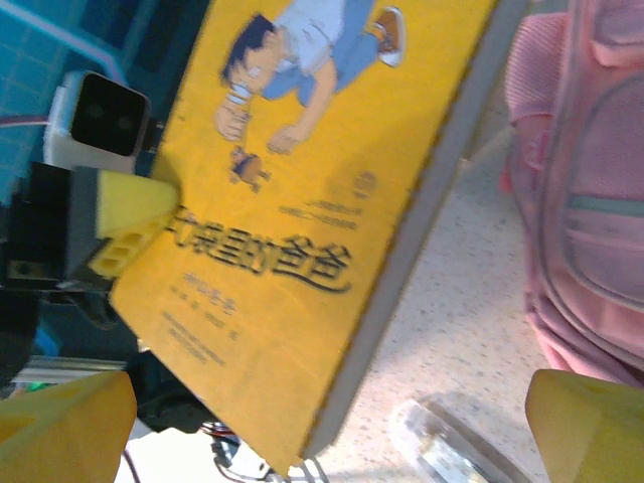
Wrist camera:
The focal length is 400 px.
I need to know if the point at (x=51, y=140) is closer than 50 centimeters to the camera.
yes

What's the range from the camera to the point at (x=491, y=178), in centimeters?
34.6

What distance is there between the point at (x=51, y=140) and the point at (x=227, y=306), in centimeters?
16.2

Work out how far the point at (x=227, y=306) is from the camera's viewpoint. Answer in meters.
0.157

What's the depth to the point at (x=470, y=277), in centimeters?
33.5

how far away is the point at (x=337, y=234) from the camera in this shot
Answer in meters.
0.131

